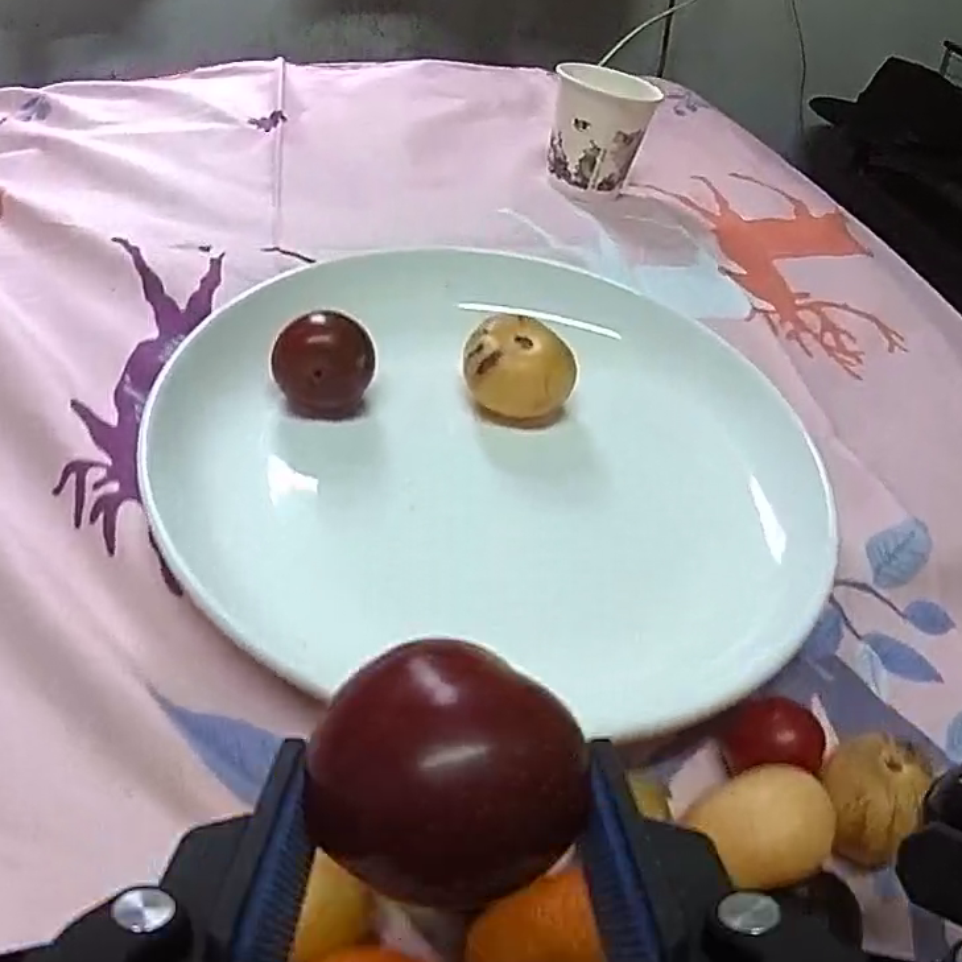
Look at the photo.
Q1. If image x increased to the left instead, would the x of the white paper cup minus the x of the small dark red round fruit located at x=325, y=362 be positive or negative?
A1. Negative

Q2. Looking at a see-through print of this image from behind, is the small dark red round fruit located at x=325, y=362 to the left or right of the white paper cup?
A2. Right

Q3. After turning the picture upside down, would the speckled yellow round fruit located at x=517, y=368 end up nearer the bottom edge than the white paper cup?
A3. No

